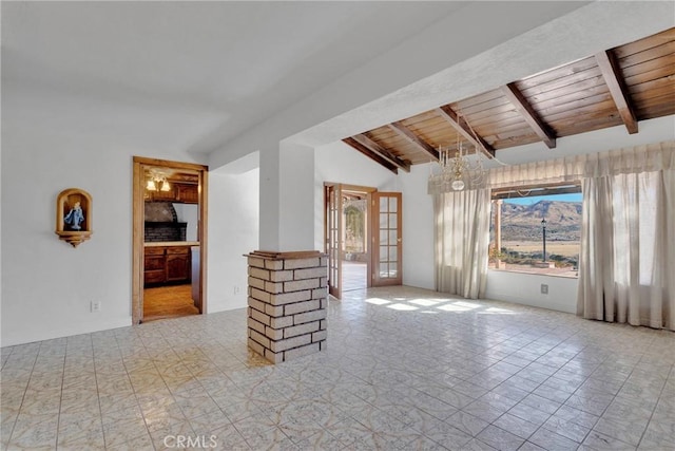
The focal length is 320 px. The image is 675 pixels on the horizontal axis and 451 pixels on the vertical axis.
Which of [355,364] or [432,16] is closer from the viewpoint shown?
[432,16]

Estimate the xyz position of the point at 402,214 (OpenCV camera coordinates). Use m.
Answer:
(1.37, -0.22, 6.72)

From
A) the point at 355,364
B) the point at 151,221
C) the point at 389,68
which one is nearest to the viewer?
the point at 389,68

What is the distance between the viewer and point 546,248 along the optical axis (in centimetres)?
515

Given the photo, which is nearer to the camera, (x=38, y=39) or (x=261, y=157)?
(x=38, y=39)

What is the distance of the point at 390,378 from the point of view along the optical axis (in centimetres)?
246

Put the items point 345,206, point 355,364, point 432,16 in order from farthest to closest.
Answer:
point 345,206
point 355,364
point 432,16

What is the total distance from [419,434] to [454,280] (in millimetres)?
4222

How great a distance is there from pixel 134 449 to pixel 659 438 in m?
2.86

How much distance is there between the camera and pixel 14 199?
129 inches

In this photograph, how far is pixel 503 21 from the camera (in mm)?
1456

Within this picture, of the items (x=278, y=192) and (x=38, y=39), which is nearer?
(x=38, y=39)

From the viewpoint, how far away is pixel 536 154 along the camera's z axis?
15.7 ft

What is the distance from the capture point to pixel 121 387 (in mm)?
2348

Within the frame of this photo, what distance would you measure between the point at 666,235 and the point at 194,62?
16.7ft

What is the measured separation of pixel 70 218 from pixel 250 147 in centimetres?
213

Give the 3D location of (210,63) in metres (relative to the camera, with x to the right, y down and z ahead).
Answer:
(-0.84, -1.07, 2.11)

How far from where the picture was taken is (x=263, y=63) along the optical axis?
2.12 m

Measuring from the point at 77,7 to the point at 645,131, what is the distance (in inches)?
216

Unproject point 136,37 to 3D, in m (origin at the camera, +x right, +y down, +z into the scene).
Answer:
(-1.14, -1.07, 1.81)

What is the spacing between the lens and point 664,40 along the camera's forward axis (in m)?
2.71

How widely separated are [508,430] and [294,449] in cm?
123

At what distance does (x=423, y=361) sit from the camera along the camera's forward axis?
9.14 ft
